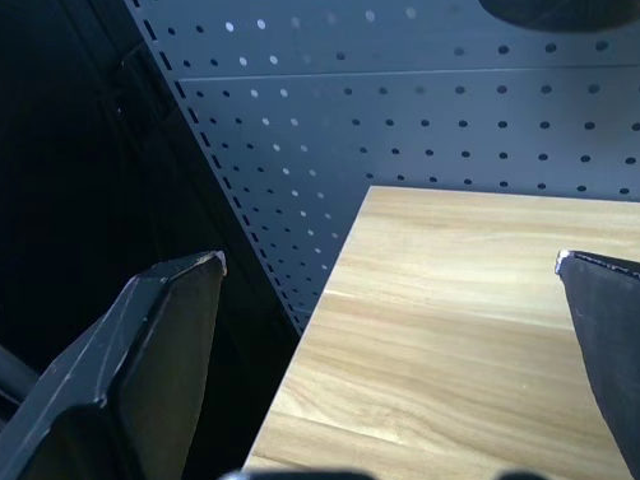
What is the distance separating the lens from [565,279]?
0.103m

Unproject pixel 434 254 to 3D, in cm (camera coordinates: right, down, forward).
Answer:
(7.3, 0.9, 31.8)

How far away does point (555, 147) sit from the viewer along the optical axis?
0.979 ft

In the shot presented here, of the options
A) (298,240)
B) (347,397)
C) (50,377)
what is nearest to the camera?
(50,377)

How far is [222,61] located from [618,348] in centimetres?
33.8

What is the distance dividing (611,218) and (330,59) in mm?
202

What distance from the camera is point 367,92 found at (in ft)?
1.079

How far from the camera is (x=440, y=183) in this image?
0.359 m

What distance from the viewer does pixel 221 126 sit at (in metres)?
0.418

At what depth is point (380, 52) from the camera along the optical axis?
11.93 inches

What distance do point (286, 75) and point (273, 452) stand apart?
0.239 metres

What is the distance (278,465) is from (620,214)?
0.245m

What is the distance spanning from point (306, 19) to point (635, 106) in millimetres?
197

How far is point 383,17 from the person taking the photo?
0.934ft

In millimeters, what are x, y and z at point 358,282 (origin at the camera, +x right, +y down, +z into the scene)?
(25, 27, 320)

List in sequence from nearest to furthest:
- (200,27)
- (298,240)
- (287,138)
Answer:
1. (200,27)
2. (287,138)
3. (298,240)

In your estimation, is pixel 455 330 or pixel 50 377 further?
pixel 455 330

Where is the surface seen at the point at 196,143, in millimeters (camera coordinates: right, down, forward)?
(-115, -91, 477)

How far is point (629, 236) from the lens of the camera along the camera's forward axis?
28.5 centimetres

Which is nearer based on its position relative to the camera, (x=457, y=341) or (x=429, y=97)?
(x=457, y=341)

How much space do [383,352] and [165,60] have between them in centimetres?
27.3

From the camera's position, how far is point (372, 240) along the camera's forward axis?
343 millimetres
